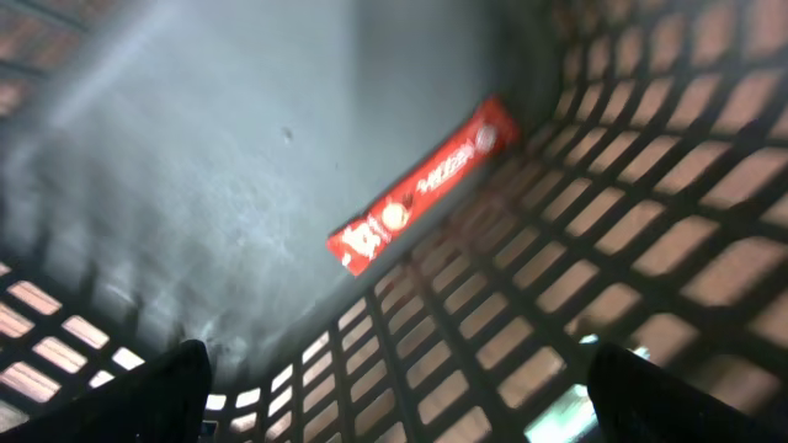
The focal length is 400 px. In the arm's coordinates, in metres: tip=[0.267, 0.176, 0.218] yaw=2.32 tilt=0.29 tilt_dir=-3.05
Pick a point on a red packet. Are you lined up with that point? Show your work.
Red packet: pixel (357, 244)
Where the gripper would land: (345, 207)
Offset right in the picture: about 0.008 m
Offset up in the picture: about -0.027 m
Picture right, in the arm's axes = (cos(yaw), sin(yaw)) = (cos(2.32), sin(2.32)) = (-0.681, 0.732)
Picture up, in the arm's axes = (-sin(yaw), cos(yaw)) = (-0.732, -0.681)
Move = offset right * picture right + offset up * picture up = 0.008 * (-0.681, 0.732) + (-0.027) * (-0.732, -0.681) = (0.014, 0.024) m
Goal = tip + move = (0.267, 0.176) + (0.014, 0.024) = (0.281, 0.200) m
Length of the move = sqrt(0.014^2 + 0.024^2) = 0.028 m
Lined up (within 0.02 m)? 0.028 >= 0.02, so no
